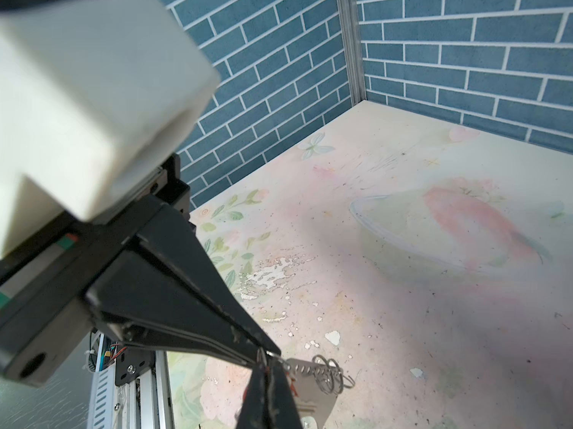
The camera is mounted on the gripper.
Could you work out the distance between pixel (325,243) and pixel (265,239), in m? 0.126 m
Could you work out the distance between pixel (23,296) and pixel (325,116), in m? 0.845 m
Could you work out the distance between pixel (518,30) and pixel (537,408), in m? 0.497 m
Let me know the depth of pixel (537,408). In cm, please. 25.7 cm
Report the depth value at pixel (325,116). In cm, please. 83.0 cm
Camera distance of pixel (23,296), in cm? 6.5 cm
